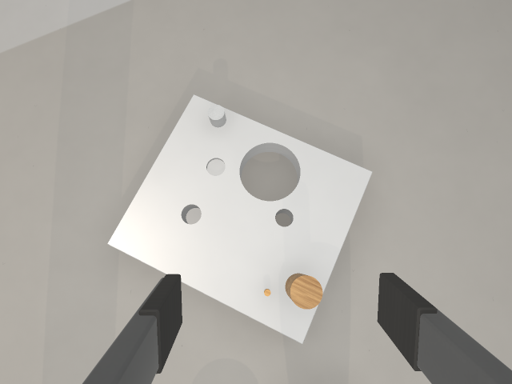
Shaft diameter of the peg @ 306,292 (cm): 2.2
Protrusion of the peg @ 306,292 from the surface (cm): 4.1
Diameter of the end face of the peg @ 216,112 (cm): 1.5
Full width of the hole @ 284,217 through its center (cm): 1.5
